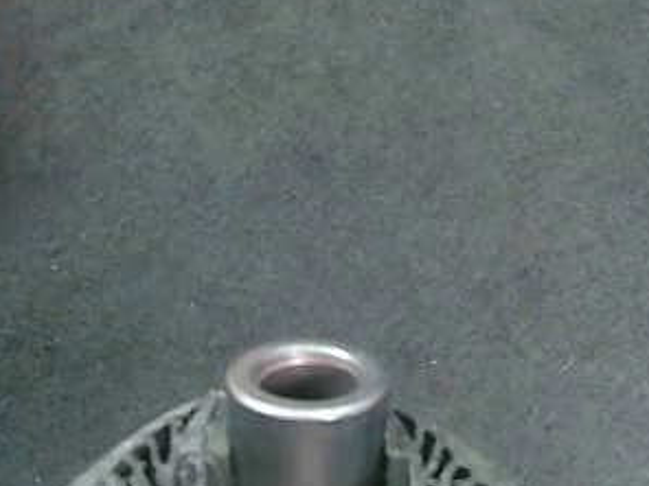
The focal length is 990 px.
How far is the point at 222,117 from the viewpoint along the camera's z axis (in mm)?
253

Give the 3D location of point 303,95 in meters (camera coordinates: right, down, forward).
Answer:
(-0.005, -0.037, 0.251)

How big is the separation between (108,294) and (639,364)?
128 millimetres

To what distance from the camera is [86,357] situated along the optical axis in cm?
24.5

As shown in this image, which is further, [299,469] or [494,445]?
[494,445]

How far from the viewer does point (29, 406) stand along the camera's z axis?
9.64 inches

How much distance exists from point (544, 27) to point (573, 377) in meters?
0.085

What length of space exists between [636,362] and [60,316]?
0.139 m

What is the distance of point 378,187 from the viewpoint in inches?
9.59

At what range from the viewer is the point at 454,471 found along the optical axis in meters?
0.116

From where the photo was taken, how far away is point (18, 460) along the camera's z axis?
242 mm

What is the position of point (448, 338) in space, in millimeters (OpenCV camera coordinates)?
(29, 23, 234)

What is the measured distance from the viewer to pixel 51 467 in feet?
0.790

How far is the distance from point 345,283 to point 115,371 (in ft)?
0.199

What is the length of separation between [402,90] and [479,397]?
0.077 m

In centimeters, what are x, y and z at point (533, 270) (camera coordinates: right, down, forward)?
(4.9, 0.6, 23.4)

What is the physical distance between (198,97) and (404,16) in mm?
56

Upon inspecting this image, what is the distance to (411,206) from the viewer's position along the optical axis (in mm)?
241

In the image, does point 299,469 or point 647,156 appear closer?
point 299,469

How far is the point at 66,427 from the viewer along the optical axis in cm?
24.2
